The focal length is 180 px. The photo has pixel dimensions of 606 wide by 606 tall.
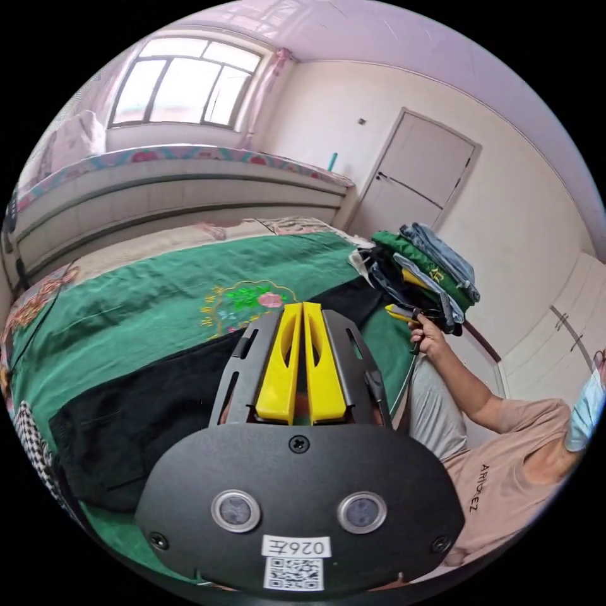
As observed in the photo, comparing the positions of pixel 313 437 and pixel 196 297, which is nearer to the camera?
pixel 313 437

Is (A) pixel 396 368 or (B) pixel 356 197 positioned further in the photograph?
(B) pixel 356 197

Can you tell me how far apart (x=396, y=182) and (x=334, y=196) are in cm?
107.3

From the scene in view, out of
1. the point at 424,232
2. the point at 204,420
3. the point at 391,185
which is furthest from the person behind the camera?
the point at 391,185

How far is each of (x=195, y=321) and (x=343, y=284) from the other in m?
0.647

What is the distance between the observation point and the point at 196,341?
42.1 centimetres

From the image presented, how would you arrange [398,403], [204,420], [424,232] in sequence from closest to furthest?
[204,420]
[398,403]
[424,232]

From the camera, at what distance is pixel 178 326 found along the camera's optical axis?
429 millimetres

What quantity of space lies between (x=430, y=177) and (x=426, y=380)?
294.1 centimetres

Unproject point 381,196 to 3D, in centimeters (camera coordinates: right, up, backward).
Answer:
(127.4, 188.4, -247.2)

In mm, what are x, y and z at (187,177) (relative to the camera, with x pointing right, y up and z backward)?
(-933, 1028, -979)

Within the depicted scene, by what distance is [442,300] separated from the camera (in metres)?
0.632

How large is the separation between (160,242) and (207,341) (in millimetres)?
630

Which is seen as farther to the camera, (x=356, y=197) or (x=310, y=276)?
(x=356, y=197)

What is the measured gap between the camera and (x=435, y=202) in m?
1.952

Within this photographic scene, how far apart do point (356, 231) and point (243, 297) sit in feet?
10.021

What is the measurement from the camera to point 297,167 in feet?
5.573

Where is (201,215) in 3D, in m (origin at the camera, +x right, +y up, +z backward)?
(-0.954, 0.846, -1.325)

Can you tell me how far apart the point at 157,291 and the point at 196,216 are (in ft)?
4.055

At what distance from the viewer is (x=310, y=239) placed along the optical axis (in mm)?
1059

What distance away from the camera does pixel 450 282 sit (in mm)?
626

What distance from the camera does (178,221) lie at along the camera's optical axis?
1195 mm

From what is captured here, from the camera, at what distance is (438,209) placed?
1.976m
